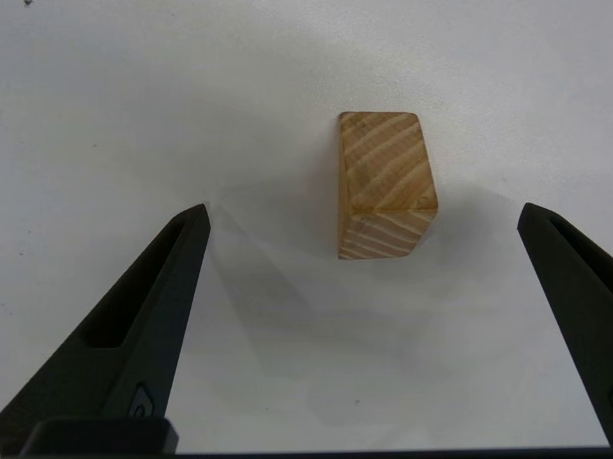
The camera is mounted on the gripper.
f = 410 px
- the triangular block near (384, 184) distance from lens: 0.117 m
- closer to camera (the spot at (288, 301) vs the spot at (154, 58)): The spot at (154, 58)
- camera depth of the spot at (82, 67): 0.120 m
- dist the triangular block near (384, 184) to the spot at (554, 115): 0.067 m
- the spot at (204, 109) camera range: 0.125 m
